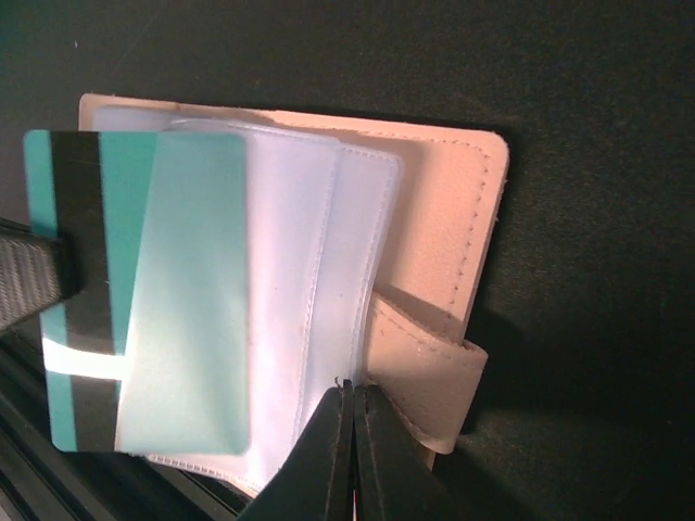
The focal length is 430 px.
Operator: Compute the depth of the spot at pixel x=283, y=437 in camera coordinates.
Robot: 10.4 centimetres, roughly.
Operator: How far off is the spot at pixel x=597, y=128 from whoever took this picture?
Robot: It's about 7.4 centimetres away.
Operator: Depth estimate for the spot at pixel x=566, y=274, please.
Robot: I'd say 7.7 centimetres.
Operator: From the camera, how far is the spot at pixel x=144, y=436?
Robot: It's 11.5 centimetres away.
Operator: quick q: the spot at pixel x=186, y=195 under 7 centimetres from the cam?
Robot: no
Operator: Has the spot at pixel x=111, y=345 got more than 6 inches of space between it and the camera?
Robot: no
